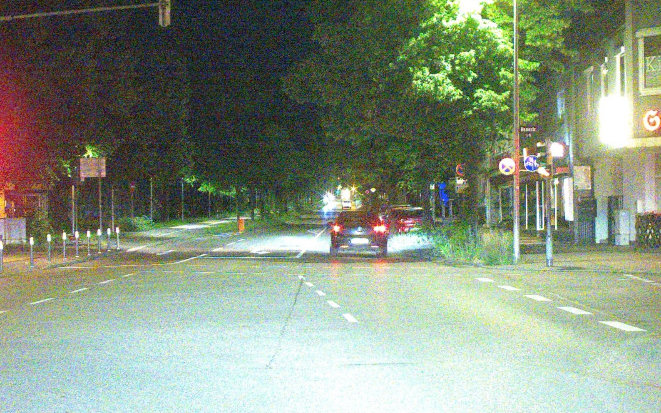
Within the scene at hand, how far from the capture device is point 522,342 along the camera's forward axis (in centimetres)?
1614

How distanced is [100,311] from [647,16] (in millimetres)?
24705

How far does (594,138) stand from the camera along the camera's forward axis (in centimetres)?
5144

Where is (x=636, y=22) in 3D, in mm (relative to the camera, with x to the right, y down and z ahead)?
(9725, -5821, 45600)

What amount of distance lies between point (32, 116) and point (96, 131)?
343 cm

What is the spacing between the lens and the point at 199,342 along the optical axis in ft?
51.9

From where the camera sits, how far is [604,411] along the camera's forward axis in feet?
35.2

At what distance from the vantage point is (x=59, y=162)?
61.2 m

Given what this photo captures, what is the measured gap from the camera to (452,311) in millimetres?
21318

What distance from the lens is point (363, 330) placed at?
57.7ft

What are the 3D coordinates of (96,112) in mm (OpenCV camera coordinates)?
(-9907, -3956, 60188)

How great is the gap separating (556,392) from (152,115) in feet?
189

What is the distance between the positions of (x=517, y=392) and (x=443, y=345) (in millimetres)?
4031

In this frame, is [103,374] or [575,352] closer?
[103,374]

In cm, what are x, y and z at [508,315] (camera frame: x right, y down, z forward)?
(256, 155, 2054)

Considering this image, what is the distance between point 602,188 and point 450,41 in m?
14.3

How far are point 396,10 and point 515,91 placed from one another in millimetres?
4123

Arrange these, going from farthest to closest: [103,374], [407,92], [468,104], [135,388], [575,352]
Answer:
[407,92]
[468,104]
[575,352]
[103,374]
[135,388]

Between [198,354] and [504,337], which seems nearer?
[198,354]

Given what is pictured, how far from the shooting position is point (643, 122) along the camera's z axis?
133 ft

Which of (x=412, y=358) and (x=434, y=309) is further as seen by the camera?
(x=434, y=309)

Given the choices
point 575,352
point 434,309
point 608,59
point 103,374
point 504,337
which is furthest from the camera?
point 608,59

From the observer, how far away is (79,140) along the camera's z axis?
59.1 m
